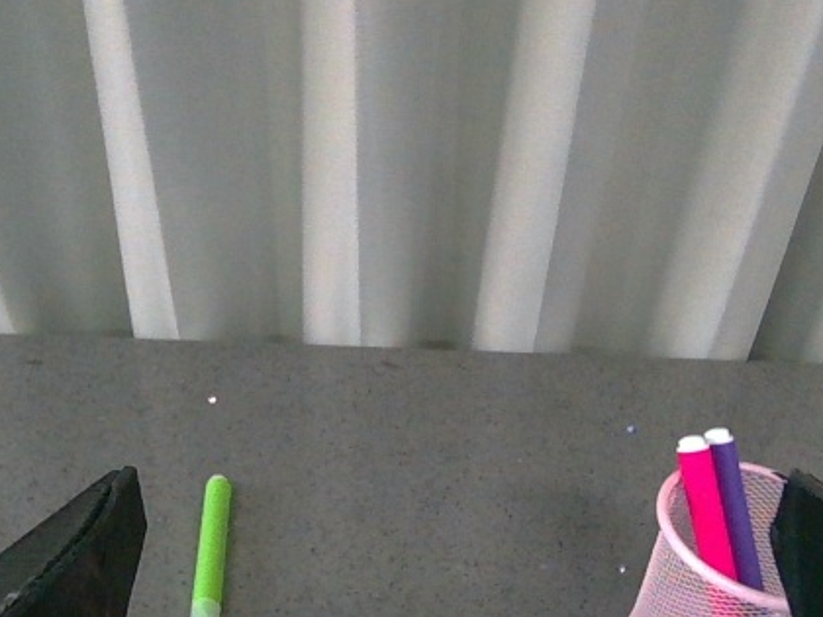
The purple pen within 0.5 meters of the fingers' ends? Format: JSON
Answer:
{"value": true}
